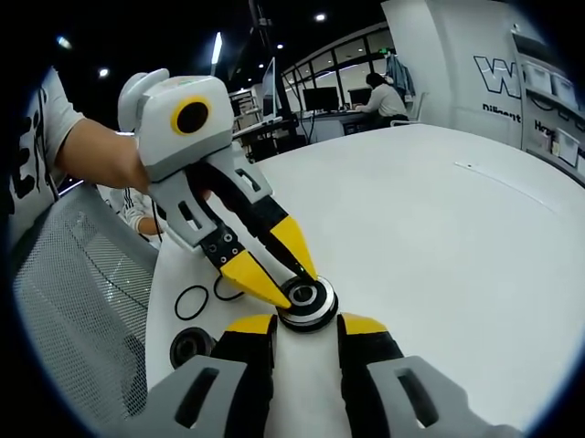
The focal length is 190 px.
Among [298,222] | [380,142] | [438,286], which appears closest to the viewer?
[438,286]

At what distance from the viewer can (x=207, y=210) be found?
0.398 ft

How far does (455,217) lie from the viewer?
0.570ft

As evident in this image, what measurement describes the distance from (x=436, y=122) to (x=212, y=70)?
3.98 meters

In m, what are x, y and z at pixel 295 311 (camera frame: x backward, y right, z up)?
(-0.117, -0.004, -0.057)

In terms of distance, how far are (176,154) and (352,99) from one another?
3.55 m

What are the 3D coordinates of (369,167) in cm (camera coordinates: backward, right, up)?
(-34.7, 13.3, 11.0)

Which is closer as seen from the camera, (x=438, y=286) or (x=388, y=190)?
(x=438, y=286)

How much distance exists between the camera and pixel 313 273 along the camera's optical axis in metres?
0.13

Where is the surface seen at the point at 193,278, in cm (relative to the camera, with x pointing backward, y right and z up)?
(-18.7, -12.1, -6.1)

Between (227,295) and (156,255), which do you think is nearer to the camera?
(227,295)

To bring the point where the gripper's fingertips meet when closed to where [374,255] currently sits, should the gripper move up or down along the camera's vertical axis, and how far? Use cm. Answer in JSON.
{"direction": "up", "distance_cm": 3.3}

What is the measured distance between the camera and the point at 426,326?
9.6cm

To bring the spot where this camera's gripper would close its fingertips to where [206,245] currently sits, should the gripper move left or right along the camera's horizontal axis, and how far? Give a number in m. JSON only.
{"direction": "left", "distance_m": 0.063}

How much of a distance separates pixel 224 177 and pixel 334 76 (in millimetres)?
4312

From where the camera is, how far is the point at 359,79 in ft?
9.04

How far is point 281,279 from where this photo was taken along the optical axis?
0.17 meters

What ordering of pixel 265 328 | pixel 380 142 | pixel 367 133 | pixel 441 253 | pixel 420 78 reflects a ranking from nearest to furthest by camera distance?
pixel 265 328 → pixel 441 253 → pixel 380 142 → pixel 367 133 → pixel 420 78

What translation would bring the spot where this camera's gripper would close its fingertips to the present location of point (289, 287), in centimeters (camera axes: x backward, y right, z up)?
(-0.5, -1.2, 1.7)

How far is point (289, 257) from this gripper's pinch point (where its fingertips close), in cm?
4.1

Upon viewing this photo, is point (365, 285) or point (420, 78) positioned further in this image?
point (420, 78)

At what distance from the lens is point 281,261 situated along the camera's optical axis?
146 mm

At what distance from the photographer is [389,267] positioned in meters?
0.15

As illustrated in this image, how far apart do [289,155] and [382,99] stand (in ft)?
5.50

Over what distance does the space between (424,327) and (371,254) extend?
8.3 cm

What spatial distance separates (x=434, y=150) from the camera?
0.39m

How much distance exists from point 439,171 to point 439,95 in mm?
2040
